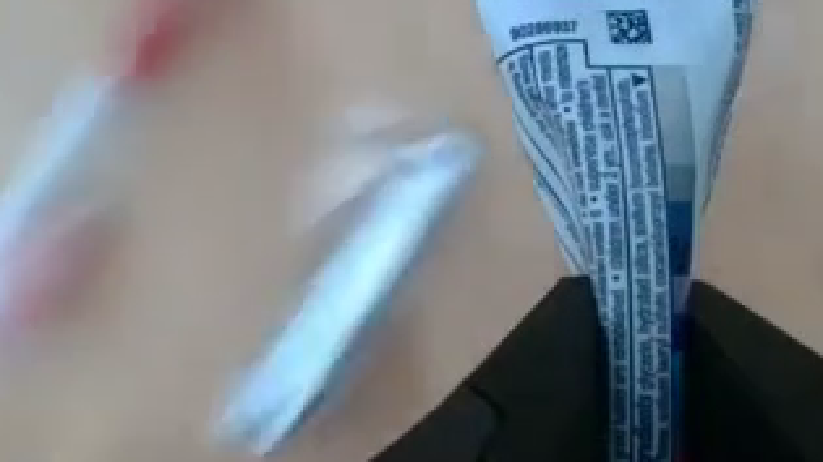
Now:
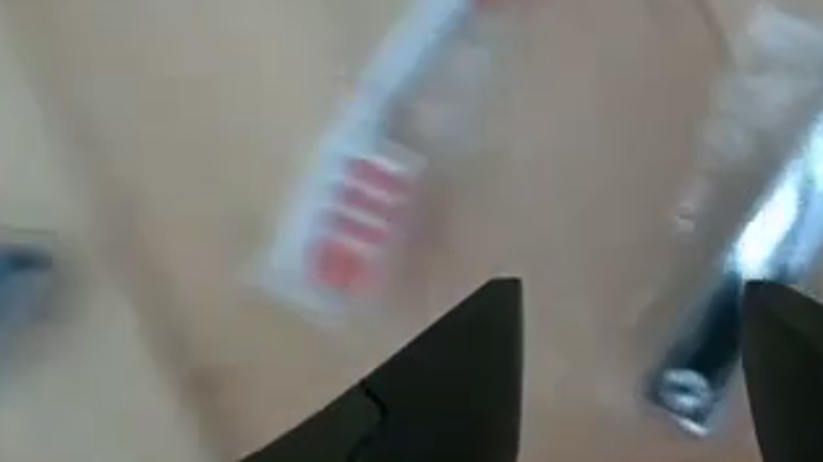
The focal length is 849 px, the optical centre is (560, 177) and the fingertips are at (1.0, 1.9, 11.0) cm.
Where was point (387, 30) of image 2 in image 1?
[38, 132]
